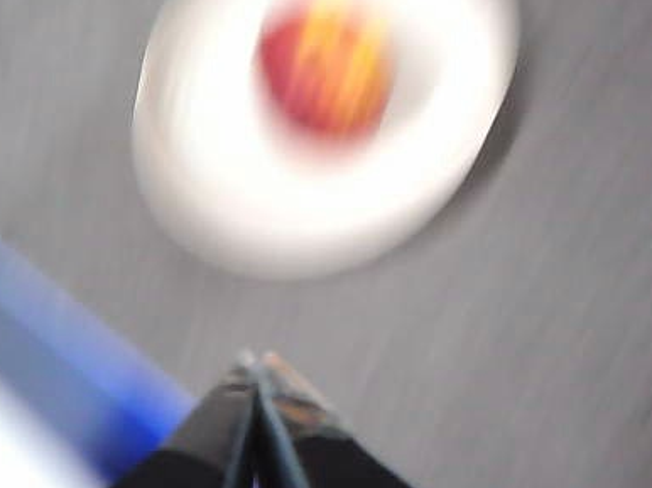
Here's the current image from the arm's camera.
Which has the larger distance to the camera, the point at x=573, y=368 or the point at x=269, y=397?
the point at x=573, y=368
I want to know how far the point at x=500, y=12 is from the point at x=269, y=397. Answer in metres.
approx. 0.381 m
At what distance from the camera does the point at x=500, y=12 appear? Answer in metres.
approx. 0.444 m
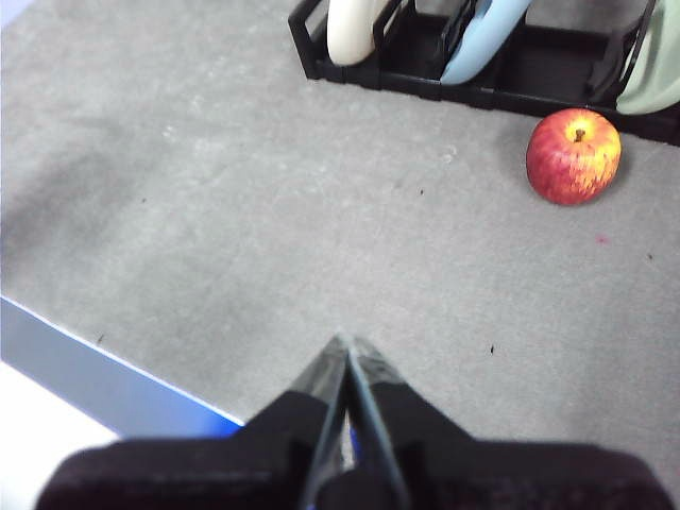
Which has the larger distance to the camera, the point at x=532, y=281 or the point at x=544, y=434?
the point at x=532, y=281
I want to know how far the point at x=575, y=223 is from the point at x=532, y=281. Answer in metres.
approx. 0.066 m
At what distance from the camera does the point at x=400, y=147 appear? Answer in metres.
approx. 0.488 m
